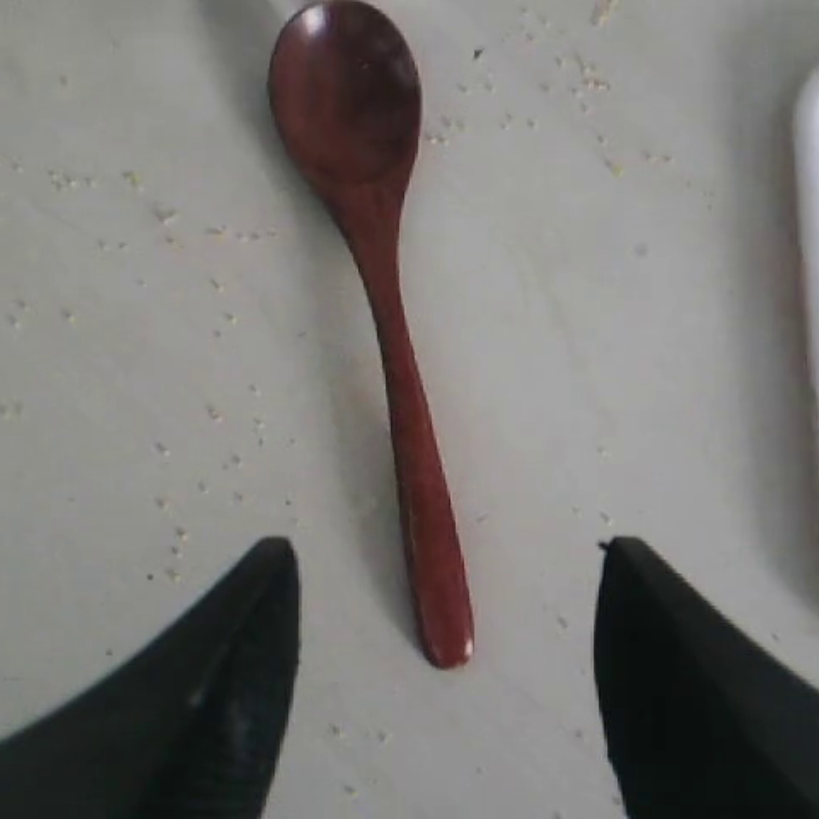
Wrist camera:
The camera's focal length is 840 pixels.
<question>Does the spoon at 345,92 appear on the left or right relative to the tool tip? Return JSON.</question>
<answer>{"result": "left"}</answer>
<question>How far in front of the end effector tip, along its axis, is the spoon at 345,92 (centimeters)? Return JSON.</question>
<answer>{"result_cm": 13.6}</answer>
